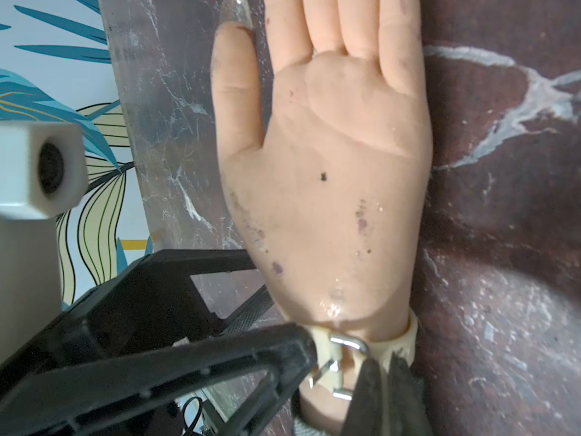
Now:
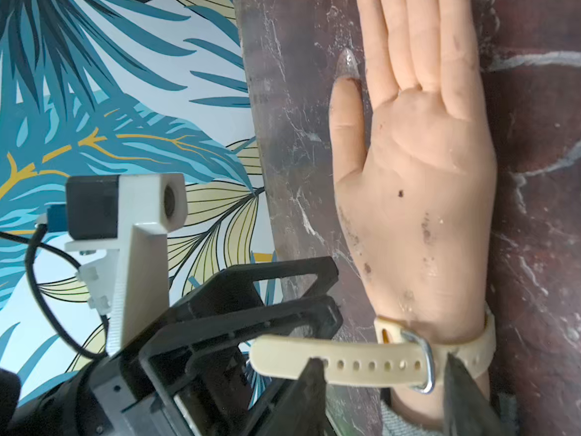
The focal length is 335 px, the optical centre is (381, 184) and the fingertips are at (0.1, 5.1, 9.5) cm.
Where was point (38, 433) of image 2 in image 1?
out of view
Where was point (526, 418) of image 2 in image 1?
[426, 399]
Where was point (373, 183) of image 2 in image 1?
[283, 163]
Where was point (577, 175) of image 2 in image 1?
[480, 173]
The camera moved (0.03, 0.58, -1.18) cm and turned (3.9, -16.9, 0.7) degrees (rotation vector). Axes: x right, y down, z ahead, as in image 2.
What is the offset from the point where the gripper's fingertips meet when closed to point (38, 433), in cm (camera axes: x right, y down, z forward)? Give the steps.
Match in image 1: out of view, so can't triangulate
Depth ≈ 16.3 cm
Right of the camera ≈ -16.7 cm
Down from the camera ≈ 11.3 cm
Offset = (right, down, depth) − fingertips = (-16.7, 11.3, 16.3) − (0.1, 5.1, 9.5) = (-16.8, 6.2, 6.8) cm
Is that point where the fingertips would close? no
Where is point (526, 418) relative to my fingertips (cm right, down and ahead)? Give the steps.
Match in image 1: (426, 399)
Lens distortion: small
Without the rotation = (426, 399) rotated by (-3.9, 16.9, -0.7) degrees = (543, 454)
Parallax in y = 454 − 418 = 36 px
Pixels from centre = 454 − 184 = 270 px
Depth = (focal length × move down − pixels from centre × move ahead) / parallax = (335 × 0.58 − 270 × (-1.18)) / 36 = (194.3 − (-318.6)) / 36 = 512.9 / 36 = 14.2 cm
Right of the camera ≈ 6.2 cm
Down from the camera ≈ 9.3 cm
Offset = (right, down, depth) − fingertips = (6.2, 9.3, 14.2) − (0.1, 5.1, 9.5) = (6.1, 4.2, 4.7) cm
Is that point where the fingertips would close? no
